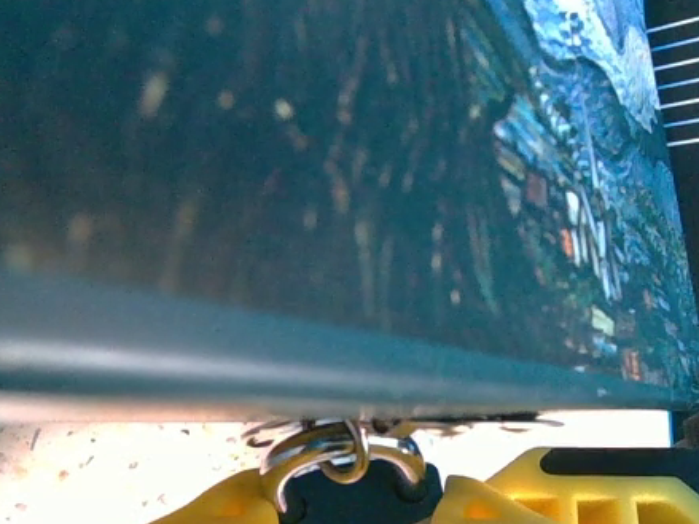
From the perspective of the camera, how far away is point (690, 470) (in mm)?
117

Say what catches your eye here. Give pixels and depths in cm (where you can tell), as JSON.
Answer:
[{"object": "box", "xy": [319, 147]}, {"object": "padlock", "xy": [349, 515], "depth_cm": 7.9}]

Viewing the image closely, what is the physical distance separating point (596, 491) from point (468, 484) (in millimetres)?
47

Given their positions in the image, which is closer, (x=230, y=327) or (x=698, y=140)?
(x=230, y=327)

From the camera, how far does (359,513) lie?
7.9cm

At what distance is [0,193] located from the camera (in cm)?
3.7

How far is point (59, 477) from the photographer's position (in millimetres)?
108

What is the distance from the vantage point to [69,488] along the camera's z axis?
109 millimetres

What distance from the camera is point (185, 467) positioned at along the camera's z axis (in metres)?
0.130

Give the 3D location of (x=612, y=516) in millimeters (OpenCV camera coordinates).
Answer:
(50, 49, 116)

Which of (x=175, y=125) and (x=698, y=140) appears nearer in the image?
(x=175, y=125)

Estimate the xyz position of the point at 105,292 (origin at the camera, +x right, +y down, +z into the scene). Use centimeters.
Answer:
(-1.6, 0.2, 4.1)

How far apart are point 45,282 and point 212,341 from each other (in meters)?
0.013

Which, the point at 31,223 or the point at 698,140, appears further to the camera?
the point at 698,140

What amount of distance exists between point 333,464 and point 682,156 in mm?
629

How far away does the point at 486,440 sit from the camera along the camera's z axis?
24.9 centimetres

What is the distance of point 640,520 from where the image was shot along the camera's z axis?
0.383 ft
